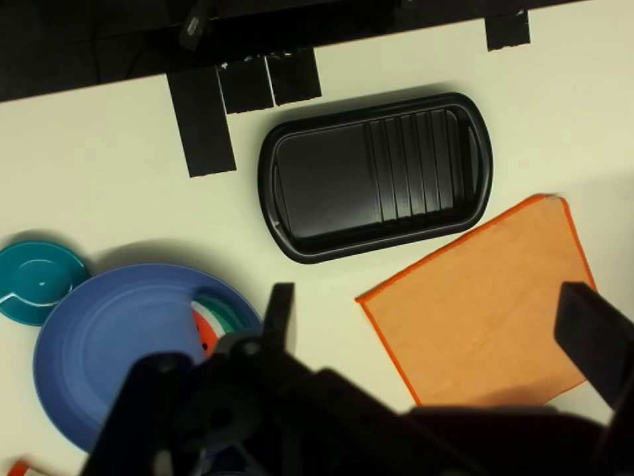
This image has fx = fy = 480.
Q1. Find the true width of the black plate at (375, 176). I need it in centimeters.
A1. That'd be about 15.2 centimeters.

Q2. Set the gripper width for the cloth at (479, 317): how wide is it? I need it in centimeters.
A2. About 27.7 centimeters across.

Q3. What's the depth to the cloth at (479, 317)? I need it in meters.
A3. 0.612 meters.

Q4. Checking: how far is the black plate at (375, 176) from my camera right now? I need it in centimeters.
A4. It's roughly 54.3 centimeters from the lens.

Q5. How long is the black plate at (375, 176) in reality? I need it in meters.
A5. Around 0.255 meters, longest side.

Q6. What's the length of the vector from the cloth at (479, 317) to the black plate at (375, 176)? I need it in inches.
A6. Estimated: 9.0 inches.

